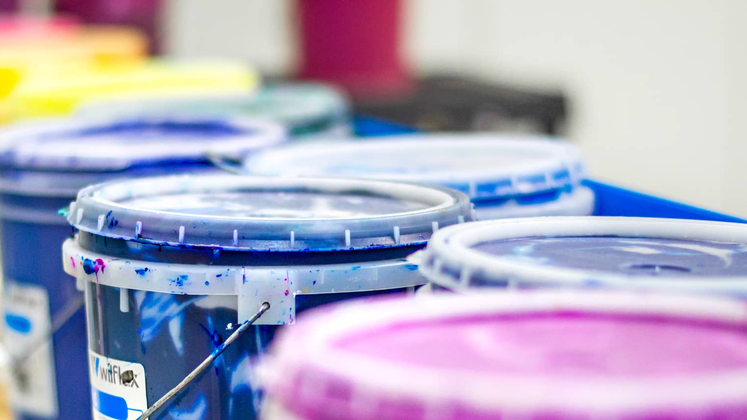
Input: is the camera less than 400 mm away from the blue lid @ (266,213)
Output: no
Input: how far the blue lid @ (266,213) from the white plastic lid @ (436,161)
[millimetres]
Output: around 265 mm
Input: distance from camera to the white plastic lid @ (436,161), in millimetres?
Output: around 1175 mm
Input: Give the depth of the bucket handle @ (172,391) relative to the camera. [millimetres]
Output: around 864 mm
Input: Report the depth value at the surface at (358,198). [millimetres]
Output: around 989 mm
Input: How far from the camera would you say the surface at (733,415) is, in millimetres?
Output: around 626 mm
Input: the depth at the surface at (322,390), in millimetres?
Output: around 658 mm
